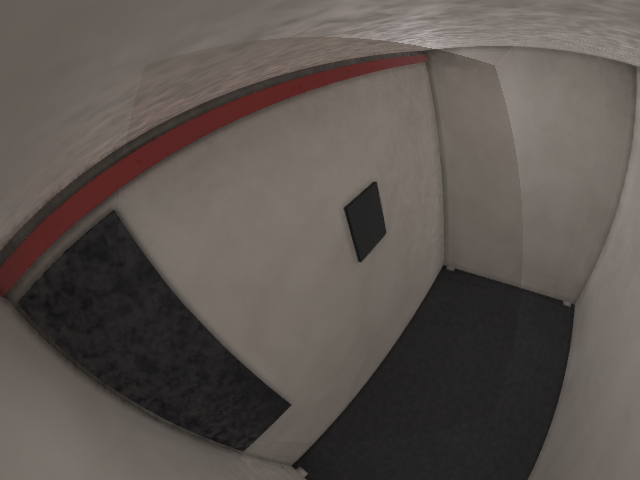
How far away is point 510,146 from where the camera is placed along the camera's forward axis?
1.460 m

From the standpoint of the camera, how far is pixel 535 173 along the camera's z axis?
1.419 meters

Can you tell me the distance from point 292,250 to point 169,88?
32.62 inches

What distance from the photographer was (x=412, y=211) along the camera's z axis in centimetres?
173.2

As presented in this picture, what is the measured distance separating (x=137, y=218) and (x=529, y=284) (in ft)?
9.705

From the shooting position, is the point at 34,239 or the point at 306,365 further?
the point at 306,365

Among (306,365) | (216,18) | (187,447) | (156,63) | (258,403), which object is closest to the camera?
(216,18)

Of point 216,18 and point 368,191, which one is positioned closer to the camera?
point 216,18

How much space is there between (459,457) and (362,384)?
1.010 meters

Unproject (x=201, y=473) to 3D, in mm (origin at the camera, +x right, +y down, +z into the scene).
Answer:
(-416, 821, 574)

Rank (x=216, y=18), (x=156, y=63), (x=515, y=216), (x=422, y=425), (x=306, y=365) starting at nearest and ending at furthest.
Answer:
(x=216, y=18) → (x=156, y=63) → (x=306, y=365) → (x=422, y=425) → (x=515, y=216)

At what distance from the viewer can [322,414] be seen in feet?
5.058

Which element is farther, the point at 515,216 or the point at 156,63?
the point at 515,216

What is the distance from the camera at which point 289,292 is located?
104.8cm

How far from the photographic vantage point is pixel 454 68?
139.2 cm

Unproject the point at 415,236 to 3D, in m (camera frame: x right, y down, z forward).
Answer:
(0.724, -0.027, 1.868)

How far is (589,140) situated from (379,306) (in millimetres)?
1944

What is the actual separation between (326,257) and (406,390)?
1.431m

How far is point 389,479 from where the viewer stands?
120.8 cm

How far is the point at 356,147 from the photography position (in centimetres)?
114.5

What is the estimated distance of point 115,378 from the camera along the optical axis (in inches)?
21.48

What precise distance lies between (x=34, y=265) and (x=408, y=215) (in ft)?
6.233

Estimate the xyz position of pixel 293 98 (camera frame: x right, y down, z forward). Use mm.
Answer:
(-96, -512, 836)
